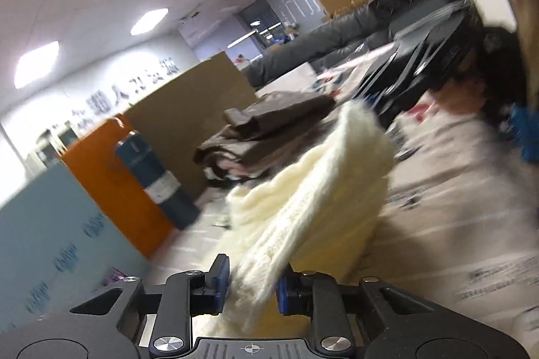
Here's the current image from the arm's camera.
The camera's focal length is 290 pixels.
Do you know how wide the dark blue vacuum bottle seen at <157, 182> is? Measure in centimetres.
6.0cm.

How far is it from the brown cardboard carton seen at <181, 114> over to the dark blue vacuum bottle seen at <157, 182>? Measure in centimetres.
23.0cm.

